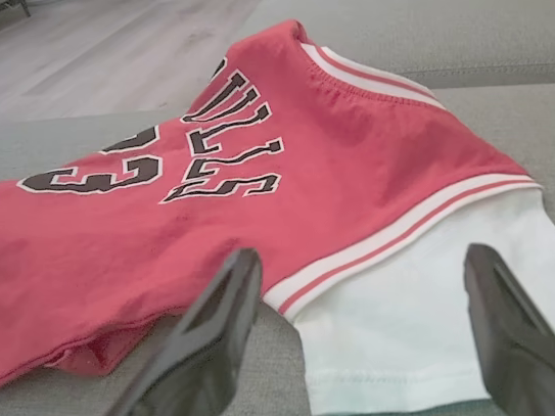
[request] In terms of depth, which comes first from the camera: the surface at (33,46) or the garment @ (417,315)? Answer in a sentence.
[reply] Of the two, the surface at (33,46) and the garment @ (417,315), the one nearest the camera is the garment @ (417,315).
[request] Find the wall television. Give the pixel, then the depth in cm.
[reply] I can't answer that: there isn't a wall television in the photo.
